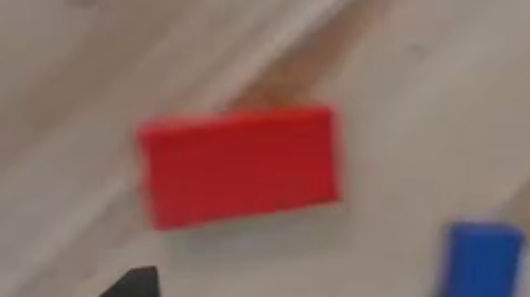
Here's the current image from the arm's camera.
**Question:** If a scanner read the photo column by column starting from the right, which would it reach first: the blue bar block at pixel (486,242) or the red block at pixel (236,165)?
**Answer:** the blue bar block

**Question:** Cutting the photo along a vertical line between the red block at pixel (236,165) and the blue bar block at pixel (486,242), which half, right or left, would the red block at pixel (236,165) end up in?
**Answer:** left

